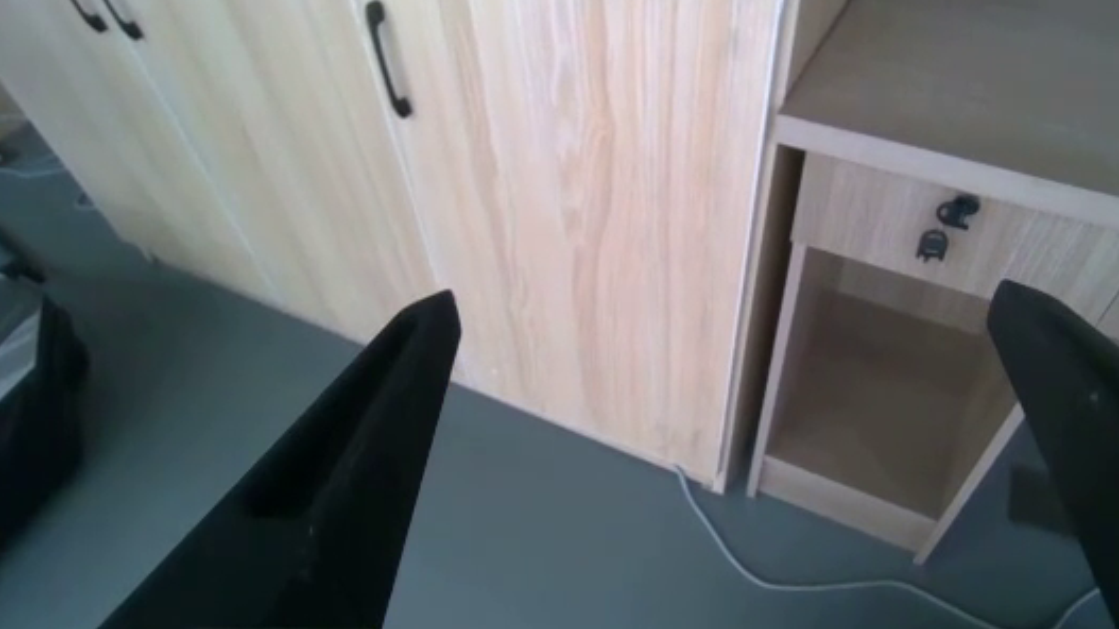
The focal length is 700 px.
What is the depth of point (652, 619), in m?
1.06
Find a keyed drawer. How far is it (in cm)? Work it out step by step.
Position in the image: (871, 211)
Opposite edges: (798, 200), (1099, 276)
Apparent size = sqrt((1099 - 798)**2 + (276 - 200)**2) = 310 px
Actual size ~ 27.2 cm
Depth = focal length * actual size / apparent size = 700 * 27.2 / 310 = 61.4 cm
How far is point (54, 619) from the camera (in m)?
1.10
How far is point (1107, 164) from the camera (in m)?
0.57
